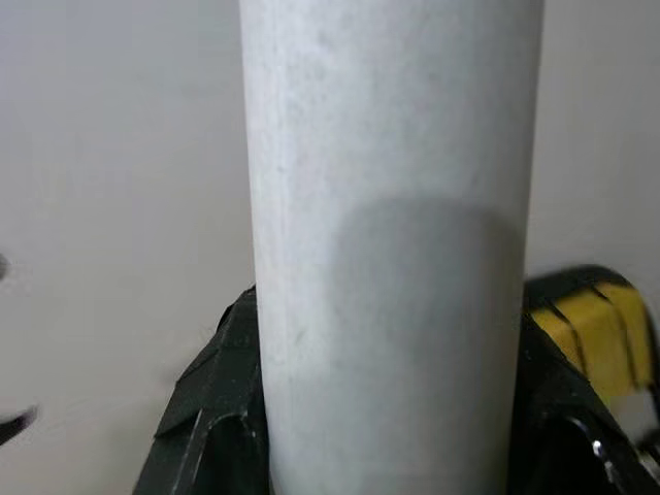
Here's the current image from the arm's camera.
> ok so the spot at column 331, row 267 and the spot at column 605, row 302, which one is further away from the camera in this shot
The spot at column 605, row 302.
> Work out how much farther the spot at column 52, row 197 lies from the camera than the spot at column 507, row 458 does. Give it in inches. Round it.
10 inches.
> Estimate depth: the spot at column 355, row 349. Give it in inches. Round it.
2 inches.
